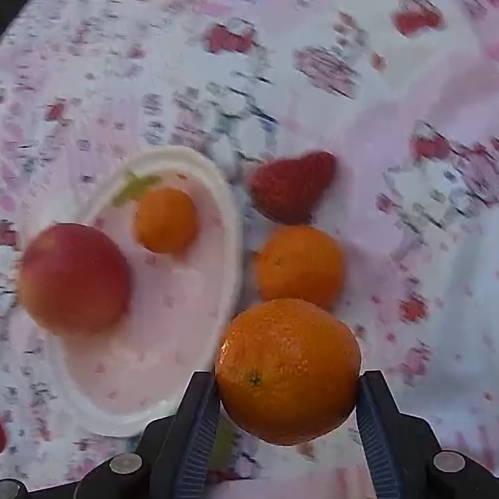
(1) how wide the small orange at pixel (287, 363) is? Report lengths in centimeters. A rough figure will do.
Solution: 4 cm
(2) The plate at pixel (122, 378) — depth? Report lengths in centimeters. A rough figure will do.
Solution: 27 cm
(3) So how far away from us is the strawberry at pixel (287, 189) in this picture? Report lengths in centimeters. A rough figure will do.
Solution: 21 cm
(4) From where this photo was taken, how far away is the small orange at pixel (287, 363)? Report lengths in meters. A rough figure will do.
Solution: 0.11 m
